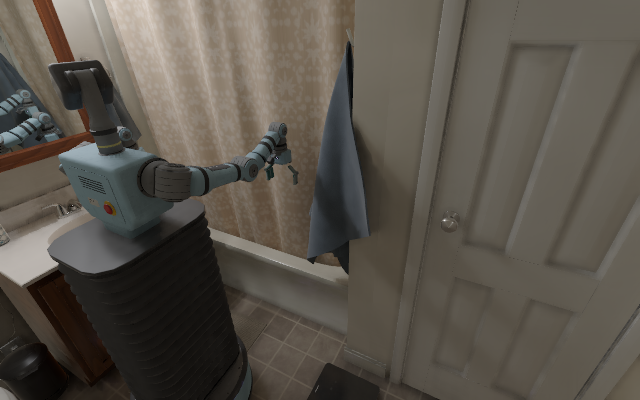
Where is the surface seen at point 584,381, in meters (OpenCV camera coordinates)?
(0.928, 0.637, 1.094)

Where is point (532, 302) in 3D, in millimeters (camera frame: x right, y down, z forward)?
(724, 349, 1062)

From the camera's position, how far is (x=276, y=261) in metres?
1.818

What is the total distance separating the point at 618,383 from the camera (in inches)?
40.74

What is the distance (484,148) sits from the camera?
90.4 cm

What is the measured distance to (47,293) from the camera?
1.259m

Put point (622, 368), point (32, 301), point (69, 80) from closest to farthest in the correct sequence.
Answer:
point (69, 80)
point (622, 368)
point (32, 301)

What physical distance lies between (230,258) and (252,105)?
1.034 metres

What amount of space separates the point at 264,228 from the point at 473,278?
117.5 centimetres

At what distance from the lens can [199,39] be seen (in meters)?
1.405

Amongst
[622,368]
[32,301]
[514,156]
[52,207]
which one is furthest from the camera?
[52,207]

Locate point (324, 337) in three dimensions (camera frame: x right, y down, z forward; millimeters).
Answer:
(26, 804, 1823)

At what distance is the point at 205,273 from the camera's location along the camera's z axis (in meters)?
1.146

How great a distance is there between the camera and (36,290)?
1.239 metres

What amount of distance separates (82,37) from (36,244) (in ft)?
3.415

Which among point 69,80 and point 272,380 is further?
point 272,380

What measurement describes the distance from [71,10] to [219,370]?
6.033 feet

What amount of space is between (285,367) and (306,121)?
1285 mm

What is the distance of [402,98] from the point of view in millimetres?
940

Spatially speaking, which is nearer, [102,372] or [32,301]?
[32,301]

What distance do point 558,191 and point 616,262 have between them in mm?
264

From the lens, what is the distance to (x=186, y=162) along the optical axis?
6.461 ft

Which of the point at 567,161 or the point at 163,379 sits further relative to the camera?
the point at 163,379
